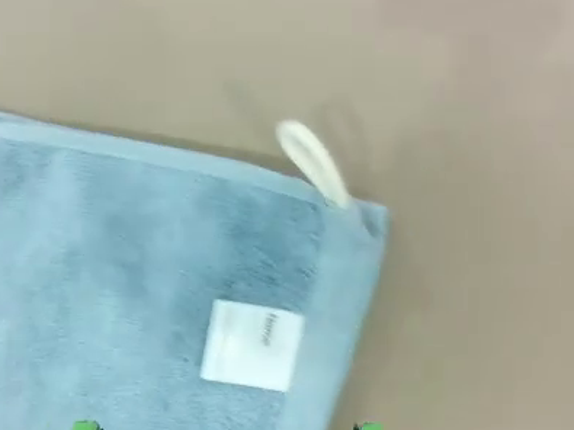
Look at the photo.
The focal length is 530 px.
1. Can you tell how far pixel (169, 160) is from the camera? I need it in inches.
The depth is 7.9 inches.
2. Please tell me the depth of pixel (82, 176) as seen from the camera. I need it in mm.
Somewhere near 202 millimetres.
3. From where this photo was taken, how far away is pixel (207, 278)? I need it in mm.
That's 200 millimetres.
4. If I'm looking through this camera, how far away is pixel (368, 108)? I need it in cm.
Somewhere near 20.1 centimetres.
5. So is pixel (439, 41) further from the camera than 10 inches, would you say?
no
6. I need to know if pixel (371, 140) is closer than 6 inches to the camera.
no
